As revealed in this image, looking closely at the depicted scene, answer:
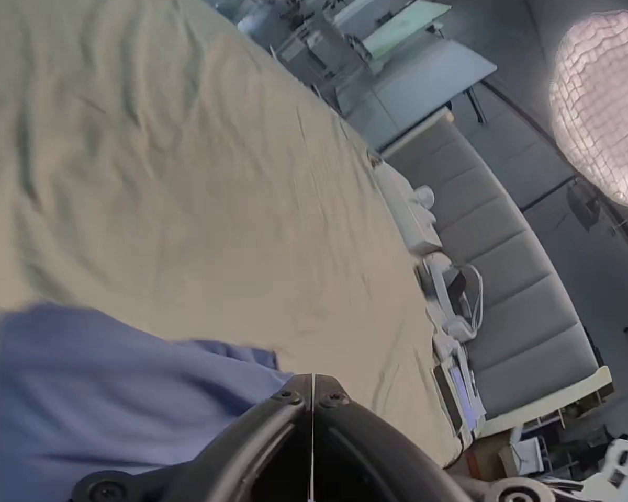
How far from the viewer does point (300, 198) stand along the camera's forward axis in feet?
1.395

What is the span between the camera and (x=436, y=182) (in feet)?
3.645

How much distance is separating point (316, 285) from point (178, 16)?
0.601 m

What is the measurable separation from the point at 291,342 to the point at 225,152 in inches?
9.22

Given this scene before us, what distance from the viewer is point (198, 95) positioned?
0.357 meters

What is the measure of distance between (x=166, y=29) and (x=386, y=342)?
0.639m

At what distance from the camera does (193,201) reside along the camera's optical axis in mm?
264

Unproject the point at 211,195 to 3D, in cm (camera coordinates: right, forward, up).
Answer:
(-10.4, 28.6, 5.6)

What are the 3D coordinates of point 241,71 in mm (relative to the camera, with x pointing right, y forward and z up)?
(-148, 516, 360)

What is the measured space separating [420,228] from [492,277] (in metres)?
0.313

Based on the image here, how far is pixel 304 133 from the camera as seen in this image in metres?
0.581

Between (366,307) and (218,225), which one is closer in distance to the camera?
(218,225)

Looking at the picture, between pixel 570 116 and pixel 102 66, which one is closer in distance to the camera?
pixel 102 66

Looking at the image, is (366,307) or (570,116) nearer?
(366,307)

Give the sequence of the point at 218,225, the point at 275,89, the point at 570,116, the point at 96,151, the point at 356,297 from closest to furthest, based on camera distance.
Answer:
the point at 96,151 < the point at 218,225 < the point at 356,297 < the point at 275,89 < the point at 570,116

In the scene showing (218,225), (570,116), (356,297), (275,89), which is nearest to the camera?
(218,225)

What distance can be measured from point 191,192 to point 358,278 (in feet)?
0.906

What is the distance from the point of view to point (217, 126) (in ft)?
1.161

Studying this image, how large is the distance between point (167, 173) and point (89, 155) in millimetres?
78

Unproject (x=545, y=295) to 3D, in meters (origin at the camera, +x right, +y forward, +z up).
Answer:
(0.681, 0.698, -0.133)

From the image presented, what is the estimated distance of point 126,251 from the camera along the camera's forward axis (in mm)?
187

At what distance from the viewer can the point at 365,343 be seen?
37.4cm

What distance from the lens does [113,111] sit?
0.229 meters
